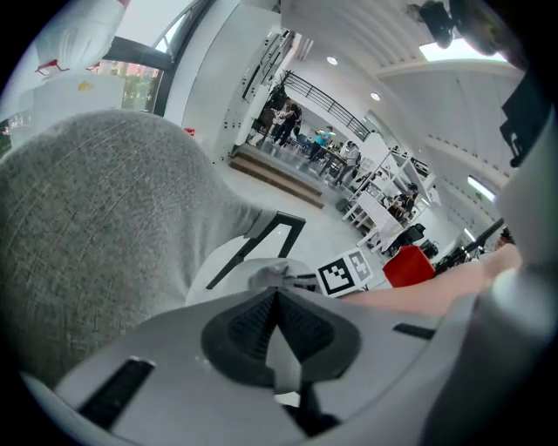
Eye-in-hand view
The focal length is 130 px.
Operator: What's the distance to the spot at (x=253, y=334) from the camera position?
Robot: 72mm
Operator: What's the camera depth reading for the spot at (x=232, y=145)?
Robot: 1704mm
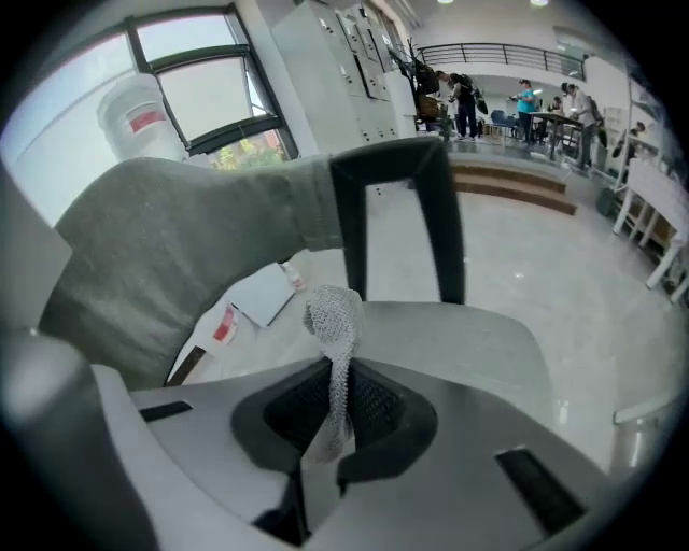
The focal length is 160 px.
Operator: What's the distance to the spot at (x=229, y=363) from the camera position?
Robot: 716mm
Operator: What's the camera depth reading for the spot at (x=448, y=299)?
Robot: 203mm
